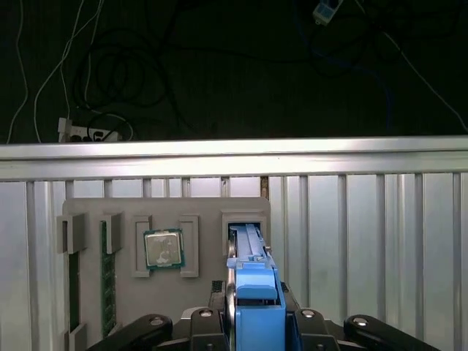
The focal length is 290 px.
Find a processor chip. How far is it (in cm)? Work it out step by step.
Location: (163, 244)
Opposite edges: (144, 250), (182, 247)
Size in the image = sqrt((182 - 144)**2 + (250 - 247)**2) = 38 px
Real size ~ 3.6 cm
Depth = focal length * real size / size in the image = 290 * 3.6 / 38 = 27.5 cm
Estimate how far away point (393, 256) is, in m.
0.30
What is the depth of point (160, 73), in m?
1.12
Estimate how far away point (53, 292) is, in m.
0.29
